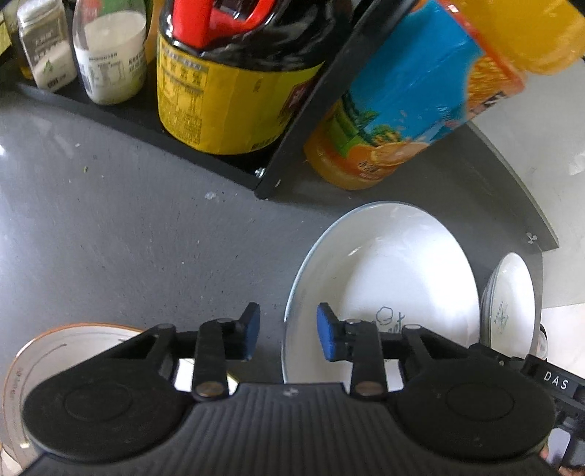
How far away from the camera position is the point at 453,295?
231mm

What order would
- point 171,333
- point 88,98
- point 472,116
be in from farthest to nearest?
point 88,98 → point 472,116 → point 171,333

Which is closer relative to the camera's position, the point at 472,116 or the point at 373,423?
the point at 373,423

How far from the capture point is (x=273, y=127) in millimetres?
162

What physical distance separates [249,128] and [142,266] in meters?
0.116

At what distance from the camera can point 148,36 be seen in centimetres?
13.0

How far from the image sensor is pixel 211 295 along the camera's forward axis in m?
0.182

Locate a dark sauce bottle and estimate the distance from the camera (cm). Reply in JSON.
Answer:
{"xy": [226, 81], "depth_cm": 11.0}

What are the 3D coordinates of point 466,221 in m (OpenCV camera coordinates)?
(0.231, -0.031, 0.301)

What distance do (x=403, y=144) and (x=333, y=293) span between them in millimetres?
119

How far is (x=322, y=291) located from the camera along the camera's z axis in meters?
0.197

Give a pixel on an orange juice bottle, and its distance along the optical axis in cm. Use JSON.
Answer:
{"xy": [413, 95], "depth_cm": 11.8}

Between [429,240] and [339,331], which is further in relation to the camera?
[429,240]

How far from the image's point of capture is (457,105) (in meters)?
0.109

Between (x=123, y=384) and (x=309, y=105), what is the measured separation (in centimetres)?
12.3

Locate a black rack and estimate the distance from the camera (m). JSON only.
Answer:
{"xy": [228, 170], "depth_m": 0.184}

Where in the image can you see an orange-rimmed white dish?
(55,351)

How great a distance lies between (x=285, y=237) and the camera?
21.0 centimetres

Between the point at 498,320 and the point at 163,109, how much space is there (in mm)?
447

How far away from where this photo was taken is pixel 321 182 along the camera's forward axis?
23.1 cm

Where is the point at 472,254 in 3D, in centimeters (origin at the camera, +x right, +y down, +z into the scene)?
(23.7, 1.2, 29.4)
